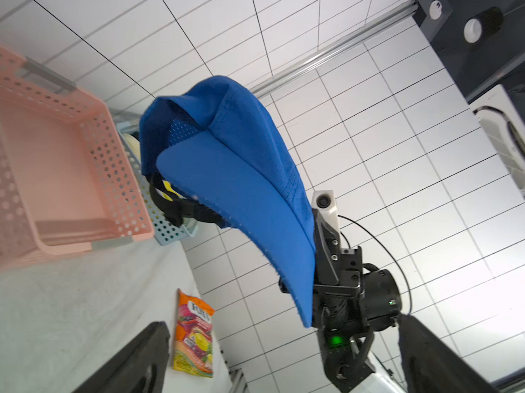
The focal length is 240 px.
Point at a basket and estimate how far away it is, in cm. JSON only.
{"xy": [33, 159], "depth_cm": 38.8}
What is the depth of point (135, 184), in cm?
46.9
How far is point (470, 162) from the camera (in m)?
0.668
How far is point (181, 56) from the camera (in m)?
0.552
